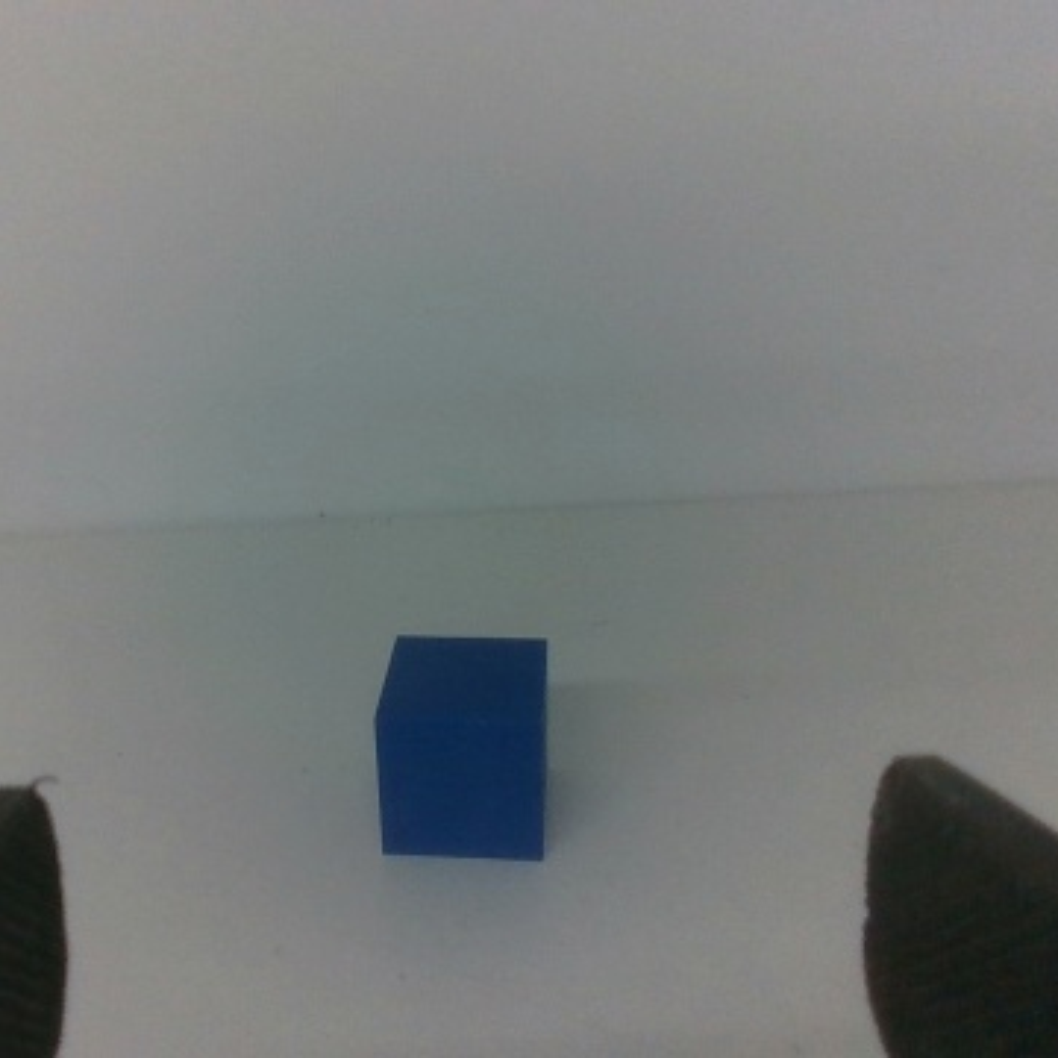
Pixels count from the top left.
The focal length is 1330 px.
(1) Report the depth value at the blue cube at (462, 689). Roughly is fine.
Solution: approx. 41 cm
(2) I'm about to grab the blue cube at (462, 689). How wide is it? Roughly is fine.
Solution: approx. 5 cm
